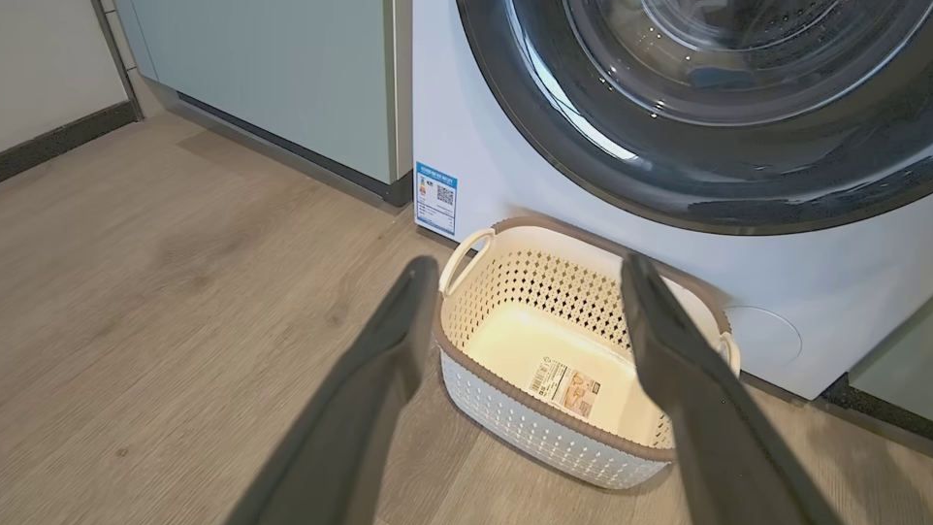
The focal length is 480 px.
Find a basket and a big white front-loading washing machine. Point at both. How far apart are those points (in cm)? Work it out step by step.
Basket: pixel (530, 332), depth: about 62.5 cm
Big white front-loading washing machine: pixel (771, 62), depth: about 38.8 cm
Gap across the image: about 35.0 cm
Depth gap = 62.5 - 38.8 = 23.7 cm
Total distance = sqrt(gap across the image^2 + depth gap^2) = sqrt(35.0^2 + 23.7^2) = 42.3 cm
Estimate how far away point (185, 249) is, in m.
0.67
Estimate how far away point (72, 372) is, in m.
0.52
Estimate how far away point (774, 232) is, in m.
0.42
